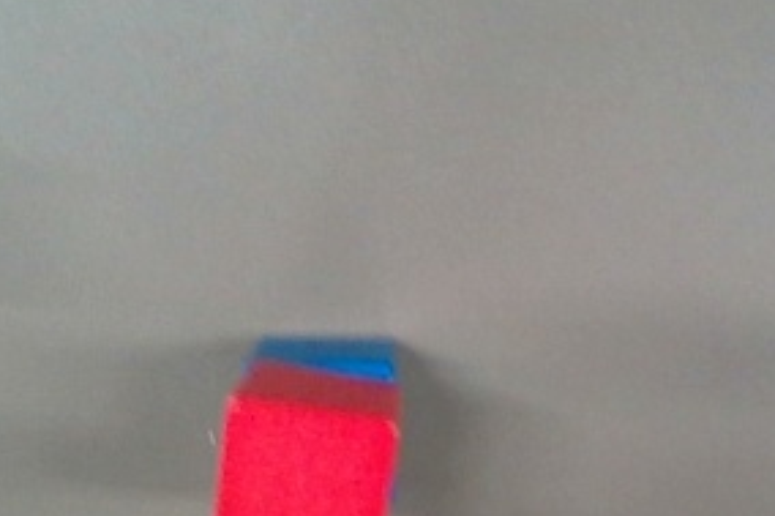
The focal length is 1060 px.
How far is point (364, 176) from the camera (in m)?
0.380
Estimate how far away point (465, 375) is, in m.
0.402
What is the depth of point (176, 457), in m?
0.403
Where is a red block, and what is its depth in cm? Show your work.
Position in the image: (312, 438)
Edge pixels: (222, 456), (390, 478)
Apparent size = sqrt((390 - 222)^2 + (478 - 456)^2) = 169 px
Physical size: about 4.9 cm
Distance = focal length * physical size / apparent size = 1060 * 4.9 / 169 = 30.7 cm
